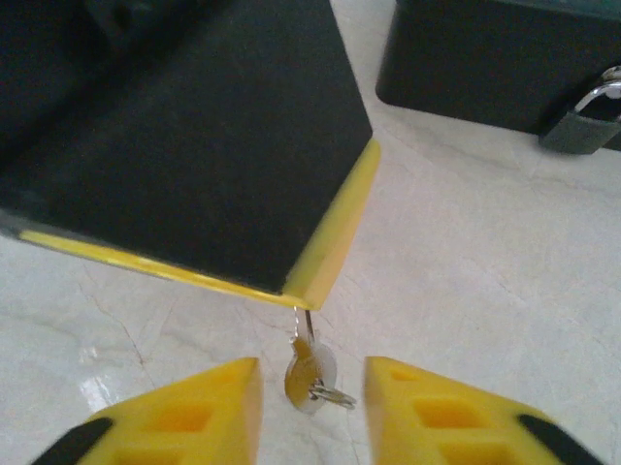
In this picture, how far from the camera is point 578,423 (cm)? Looks like 18.7 centimeters.
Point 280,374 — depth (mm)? I'd say 196 millimeters.
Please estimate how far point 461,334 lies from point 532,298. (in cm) I'd say 4.6 centimeters.
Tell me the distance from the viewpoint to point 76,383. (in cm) Around 19.5 centimeters.
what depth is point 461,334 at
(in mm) That's 201 millimeters.
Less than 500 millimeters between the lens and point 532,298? Yes
